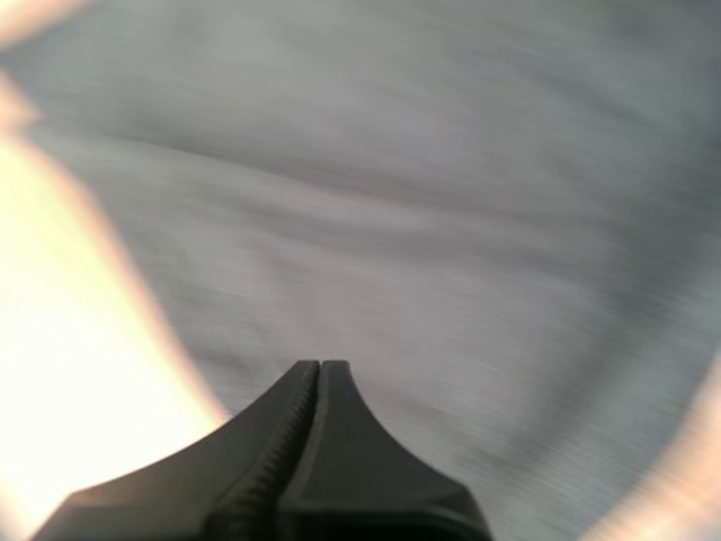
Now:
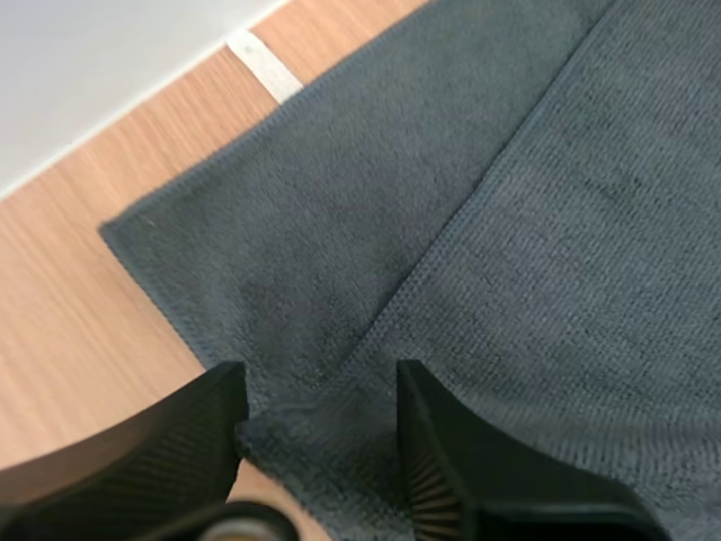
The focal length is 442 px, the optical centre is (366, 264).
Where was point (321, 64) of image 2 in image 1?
out of view
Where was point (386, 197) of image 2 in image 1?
out of view
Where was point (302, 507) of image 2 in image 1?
out of view
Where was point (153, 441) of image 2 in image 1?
on the gripper
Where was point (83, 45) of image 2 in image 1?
out of view
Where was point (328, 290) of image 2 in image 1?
out of view
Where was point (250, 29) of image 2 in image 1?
out of view
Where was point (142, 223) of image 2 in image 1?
out of view
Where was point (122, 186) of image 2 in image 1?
out of view
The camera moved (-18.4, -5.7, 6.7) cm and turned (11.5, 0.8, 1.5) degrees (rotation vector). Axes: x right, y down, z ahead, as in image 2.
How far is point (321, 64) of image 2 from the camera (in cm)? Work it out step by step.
Same point in image 1: out of view, so can't triangulate
Estimated depth ~ 16.1 cm
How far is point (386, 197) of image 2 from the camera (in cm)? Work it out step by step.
Same point in image 1: out of view, so can't triangulate
Estimated depth ~ 15.0 cm
